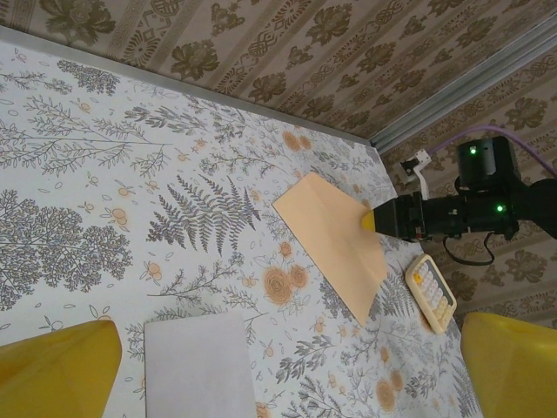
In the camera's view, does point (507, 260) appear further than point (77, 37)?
Yes

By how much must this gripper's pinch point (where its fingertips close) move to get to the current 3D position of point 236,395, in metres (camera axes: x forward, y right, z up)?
(0.186, -0.039, -0.120)

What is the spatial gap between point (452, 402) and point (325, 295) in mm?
324

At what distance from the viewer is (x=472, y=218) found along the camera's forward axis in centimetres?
45.4

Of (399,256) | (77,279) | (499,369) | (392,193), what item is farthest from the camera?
(392,193)

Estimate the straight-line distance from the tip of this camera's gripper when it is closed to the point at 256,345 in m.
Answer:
0.280

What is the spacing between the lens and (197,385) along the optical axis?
280 mm

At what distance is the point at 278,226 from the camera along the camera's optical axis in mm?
458

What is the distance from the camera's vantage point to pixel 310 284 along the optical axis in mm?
450

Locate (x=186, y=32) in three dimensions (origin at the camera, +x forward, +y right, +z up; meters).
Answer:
(0.413, -0.116, 0.217)

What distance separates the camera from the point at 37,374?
0.066 m

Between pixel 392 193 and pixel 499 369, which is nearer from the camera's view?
pixel 499 369

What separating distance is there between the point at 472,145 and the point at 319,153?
0.254 metres

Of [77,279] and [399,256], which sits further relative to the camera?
[399,256]

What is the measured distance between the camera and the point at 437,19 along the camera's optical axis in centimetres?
54.2

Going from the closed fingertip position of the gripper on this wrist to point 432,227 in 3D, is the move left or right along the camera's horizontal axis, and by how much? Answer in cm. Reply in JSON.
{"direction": "right", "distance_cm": 21.5}

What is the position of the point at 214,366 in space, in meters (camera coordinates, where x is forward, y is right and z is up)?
(0.285, -0.057, -0.132)

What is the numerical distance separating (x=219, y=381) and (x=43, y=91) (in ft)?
1.010

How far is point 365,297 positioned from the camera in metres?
0.526

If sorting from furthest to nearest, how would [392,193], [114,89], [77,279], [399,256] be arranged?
[392,193], [399,256], [114,89], [77,279]

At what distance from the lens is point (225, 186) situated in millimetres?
423

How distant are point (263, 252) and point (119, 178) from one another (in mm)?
182

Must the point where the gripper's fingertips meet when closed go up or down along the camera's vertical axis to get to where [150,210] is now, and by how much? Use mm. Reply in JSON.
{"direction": "up", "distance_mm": 34}

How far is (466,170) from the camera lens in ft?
1.498

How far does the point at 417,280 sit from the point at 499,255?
23.4 cm

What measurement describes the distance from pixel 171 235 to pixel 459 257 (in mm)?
675

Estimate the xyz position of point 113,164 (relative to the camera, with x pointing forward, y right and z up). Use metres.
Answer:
(0.329, -0.164, 0.044)
